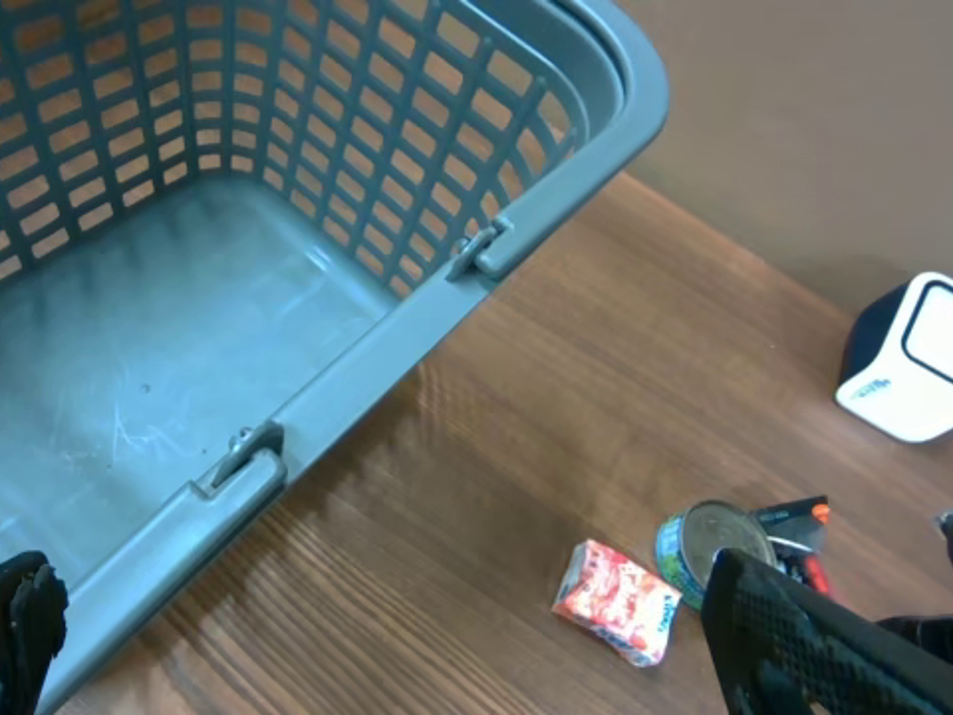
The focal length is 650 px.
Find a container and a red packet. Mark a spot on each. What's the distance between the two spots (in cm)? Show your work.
Container: pixel (137, 219), depth ≈ 47.4 cm
Red packet: pixel (618, 602), depth ≈ 41.4 cm
Difference across the image ≈ 42.2 cm
Depth difference = 47.4 - 41.4 = 6.0 cm
Straight-line distance = sqrt(difference across the image^2 + depth difference^2) = sqrt(42.2^2 + 6.0^2) = 42.6 cm
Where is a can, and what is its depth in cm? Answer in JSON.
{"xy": [711, 527], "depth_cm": 45.7}
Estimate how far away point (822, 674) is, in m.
0.070
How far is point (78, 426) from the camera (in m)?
0.401
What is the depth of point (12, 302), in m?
0.425
